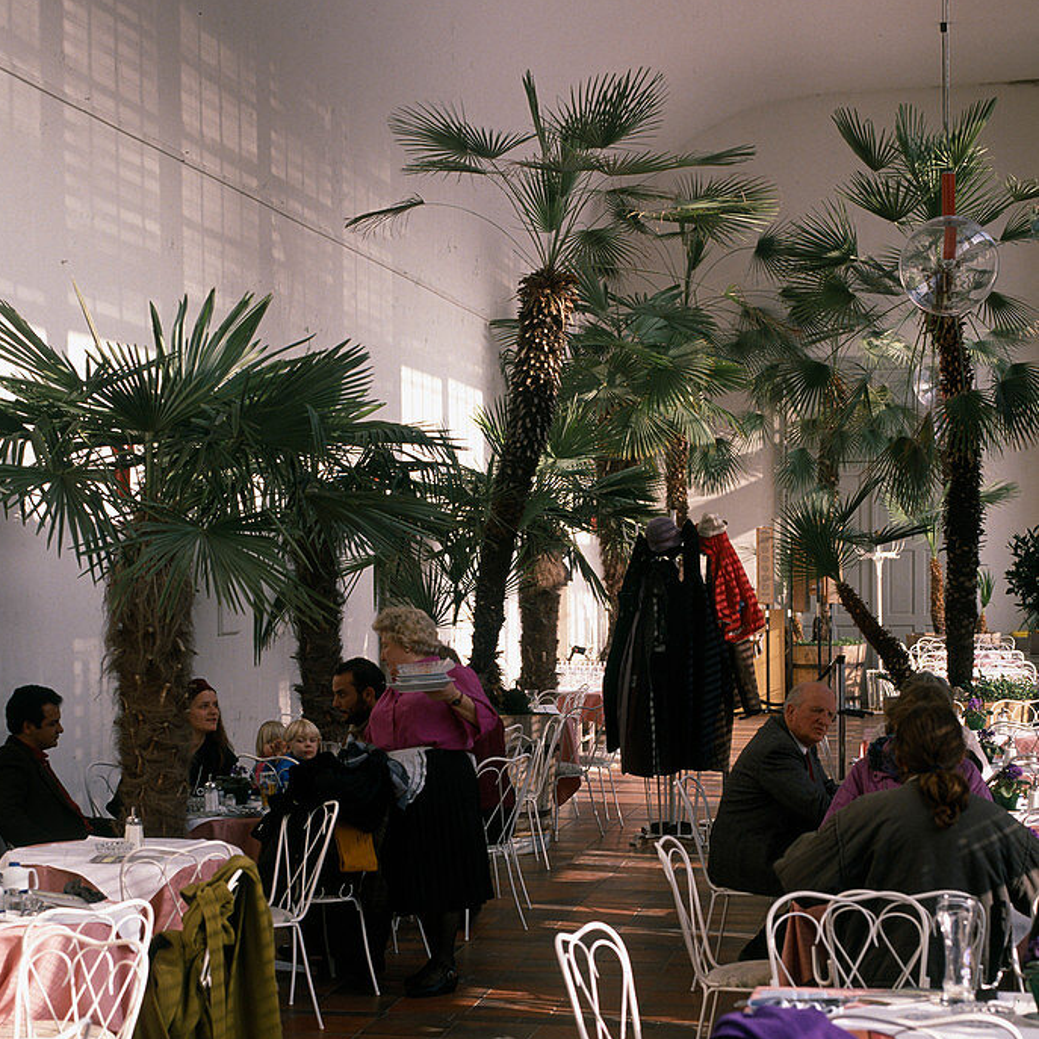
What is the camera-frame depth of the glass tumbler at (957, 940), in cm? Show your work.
Edges: (959, 892), (959, 1002)
Physical span parallel to the image plane ≈ 20.5 cm
Span in pixels = 1002 − 892 = 110 px
Focal length ≈ 1620 px
Distance = focal length × physical span / span in pixels = 1620 × 20.5 / 110 = 301.9 cm
